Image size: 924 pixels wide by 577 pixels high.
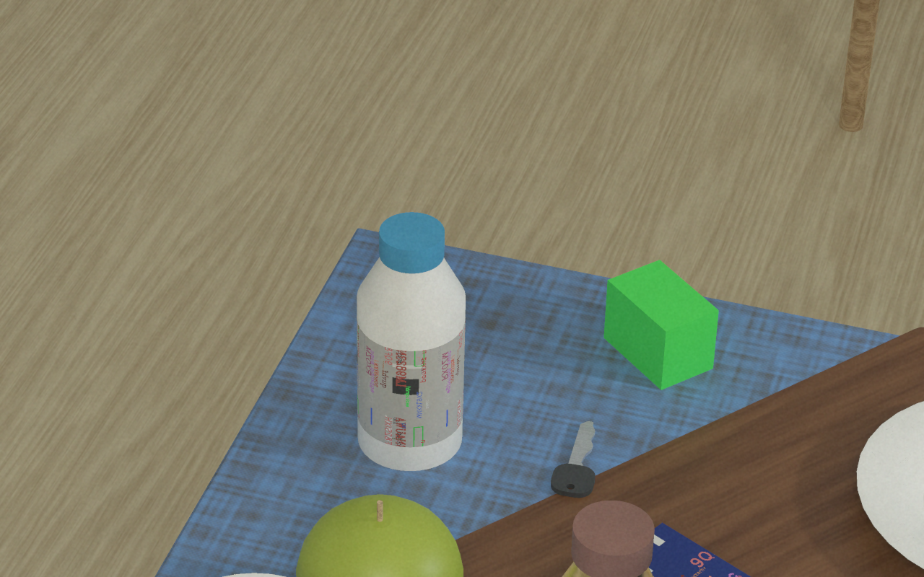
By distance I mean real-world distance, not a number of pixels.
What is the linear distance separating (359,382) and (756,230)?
5.514 ft

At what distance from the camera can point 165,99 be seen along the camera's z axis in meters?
3.085

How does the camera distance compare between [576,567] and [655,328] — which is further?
[655,328]

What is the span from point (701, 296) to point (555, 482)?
0.430 ft

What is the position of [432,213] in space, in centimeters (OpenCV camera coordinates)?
(-3.3, -8.1, 291.5)

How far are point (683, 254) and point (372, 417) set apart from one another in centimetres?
162.7

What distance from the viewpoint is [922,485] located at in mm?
1267

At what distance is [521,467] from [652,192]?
5.566 ft

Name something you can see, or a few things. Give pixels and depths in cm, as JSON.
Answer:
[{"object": "key", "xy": [575, 468], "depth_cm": 127.5}, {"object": "bottle", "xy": [411, 348], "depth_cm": 123.1}]

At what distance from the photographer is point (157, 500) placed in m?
2.536

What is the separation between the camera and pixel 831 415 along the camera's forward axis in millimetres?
1315

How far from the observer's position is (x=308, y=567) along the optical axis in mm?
1149

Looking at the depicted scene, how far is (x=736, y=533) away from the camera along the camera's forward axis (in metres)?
1.245

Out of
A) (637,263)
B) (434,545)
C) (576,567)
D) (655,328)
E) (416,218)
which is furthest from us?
(637,263)

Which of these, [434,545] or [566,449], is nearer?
[434,545]

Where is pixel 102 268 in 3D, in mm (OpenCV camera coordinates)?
(-380, -21, 2825)

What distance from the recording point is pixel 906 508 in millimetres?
1247

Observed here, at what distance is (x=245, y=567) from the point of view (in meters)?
1.221
